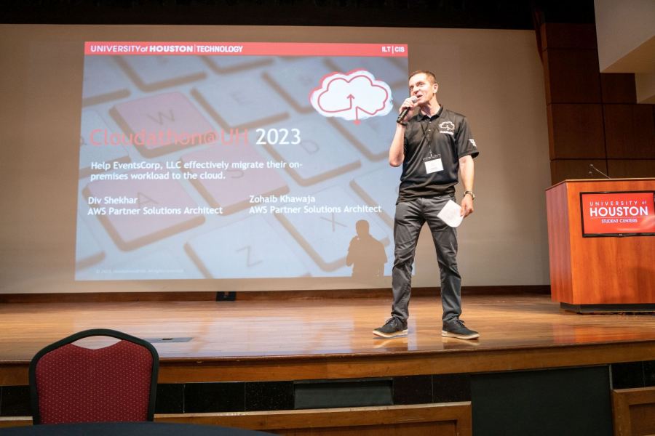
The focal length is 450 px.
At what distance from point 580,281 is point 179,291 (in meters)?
3.83

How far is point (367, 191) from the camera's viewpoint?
16.5ft

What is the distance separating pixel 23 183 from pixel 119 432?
5093 millimetres

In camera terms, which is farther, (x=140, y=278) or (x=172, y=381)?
(x=140, y=278)

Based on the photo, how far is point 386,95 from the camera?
5086 mm

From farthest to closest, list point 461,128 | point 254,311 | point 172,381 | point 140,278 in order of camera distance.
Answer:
point 140,278, point 254,311, point 461,128, point 172,381

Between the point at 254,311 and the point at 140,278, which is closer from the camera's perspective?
the point at 254,311

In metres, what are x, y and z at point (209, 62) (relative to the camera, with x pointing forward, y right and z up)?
(5.11, -1.32, 1.74)

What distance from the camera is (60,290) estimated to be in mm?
4914

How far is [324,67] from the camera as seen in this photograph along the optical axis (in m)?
5.14

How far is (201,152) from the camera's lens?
4996 mm

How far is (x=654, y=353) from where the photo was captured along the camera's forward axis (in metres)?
2.12

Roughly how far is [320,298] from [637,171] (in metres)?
3.99

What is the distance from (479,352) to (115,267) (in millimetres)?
4085

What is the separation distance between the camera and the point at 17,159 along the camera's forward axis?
499 cm

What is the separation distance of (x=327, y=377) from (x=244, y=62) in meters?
4.15

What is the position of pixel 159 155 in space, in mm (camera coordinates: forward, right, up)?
(4961, -1837, 679)

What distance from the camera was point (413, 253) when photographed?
2.29m

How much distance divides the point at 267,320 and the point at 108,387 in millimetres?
2090

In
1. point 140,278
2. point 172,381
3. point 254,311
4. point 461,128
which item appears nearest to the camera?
point 172,381

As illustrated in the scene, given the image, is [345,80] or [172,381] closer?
[172,381]

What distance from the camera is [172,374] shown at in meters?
1.86

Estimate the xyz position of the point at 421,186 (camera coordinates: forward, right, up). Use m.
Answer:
(2.32, 0.48, 0.16)
